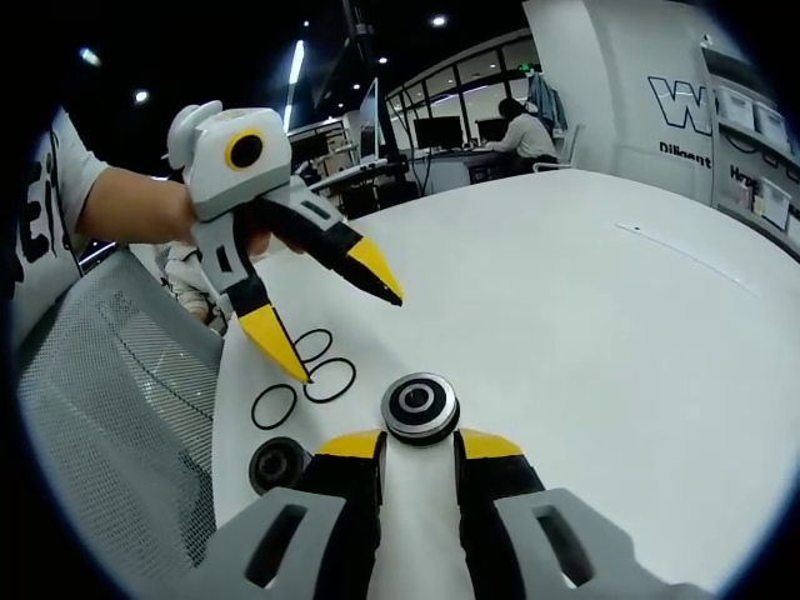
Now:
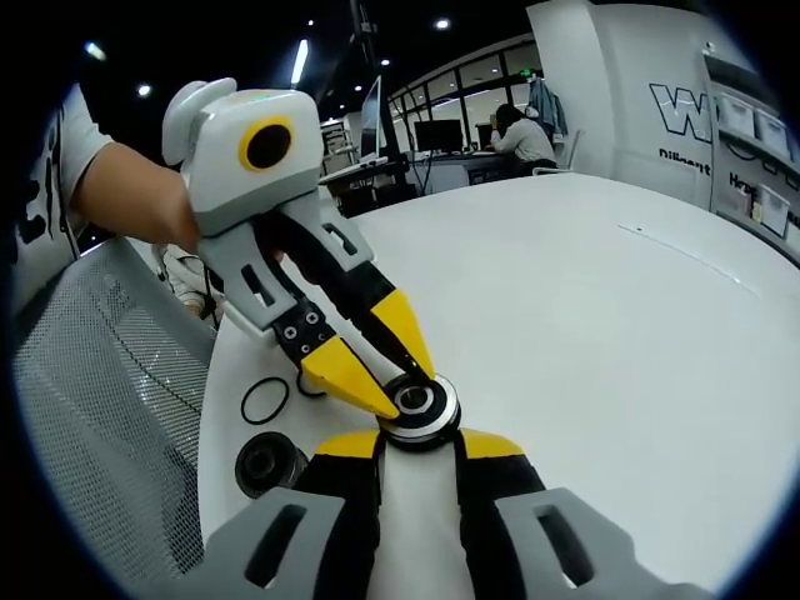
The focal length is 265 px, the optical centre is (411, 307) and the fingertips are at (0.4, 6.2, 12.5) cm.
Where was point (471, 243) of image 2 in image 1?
[470, 245]
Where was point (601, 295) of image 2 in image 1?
[596, 298]
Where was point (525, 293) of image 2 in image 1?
[521, 296]
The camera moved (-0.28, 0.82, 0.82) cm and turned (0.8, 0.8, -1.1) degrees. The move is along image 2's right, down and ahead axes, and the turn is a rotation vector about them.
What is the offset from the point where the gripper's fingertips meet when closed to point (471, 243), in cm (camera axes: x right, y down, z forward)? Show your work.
Match in image 1: (470, 245)
Lens distortion: small
Corrected for the turn = (470, 245) rotated by (-0.8, -0.8, 1.1) degrees = (467, 250)
Shift in y = 250 - 243 = 7 px, too small to triangulate
Depth by eye ~ 32.5 cm
Right of the camera ~ 7.7 cm
Down from the camera ~ -8.2 cm
Offset = (right, down, depth) - fingertips = (7.7, -8.2, 32.5) - (0.4, 6.2, 12.5) = (7.3, -14.4, 20.0) cm
Would the fingertips close on that exact spot? no
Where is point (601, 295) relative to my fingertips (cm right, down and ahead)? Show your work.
Match in image 1: (596, 298)
Lens distortion: too large to triangulate
Depth by eye ~ 18.8 cm
Right of the camera ~ 16.6 cm
Down from the camera ~ -1.0 cm
Offset = (right, down, depth) - fingertips = (16.6, -1.0, 18.8) - (0.4, 6.2, 12.5) = (16.2, -7.2, 6.3) cm
Would the fingertips close on that exact spot? no
